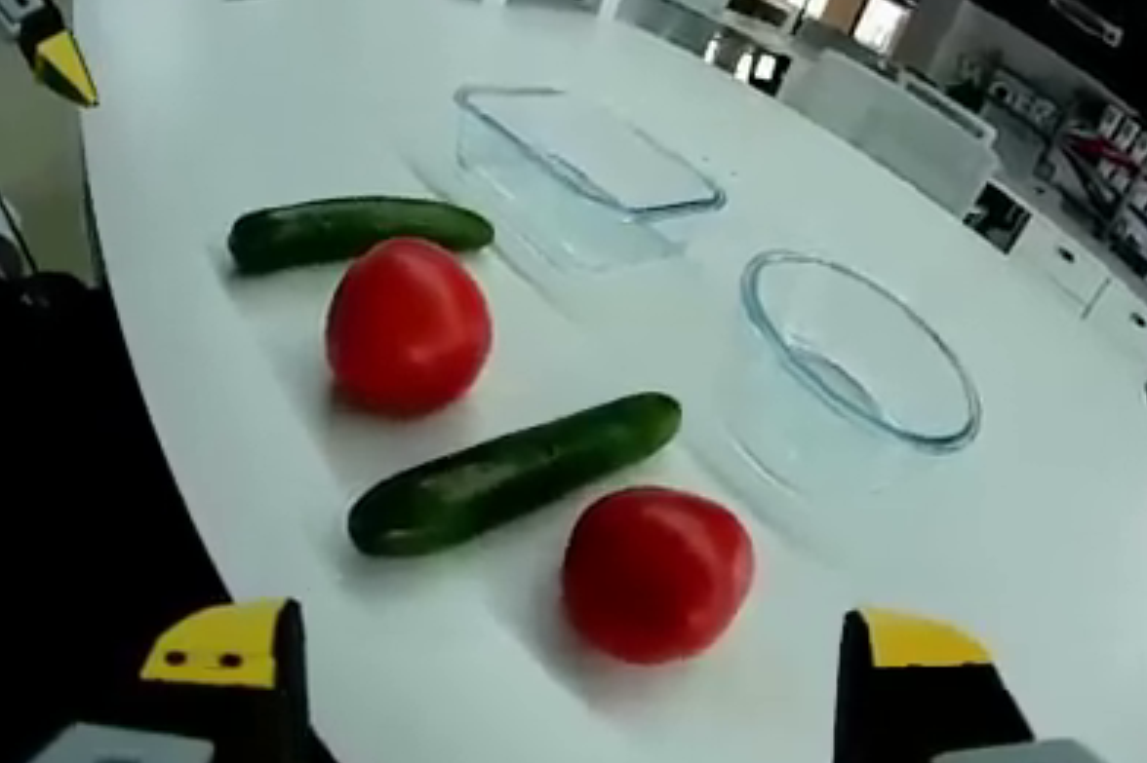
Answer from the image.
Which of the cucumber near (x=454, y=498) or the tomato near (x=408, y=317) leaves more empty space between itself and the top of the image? the cucumber
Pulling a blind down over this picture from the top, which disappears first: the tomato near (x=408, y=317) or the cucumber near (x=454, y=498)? the tomato
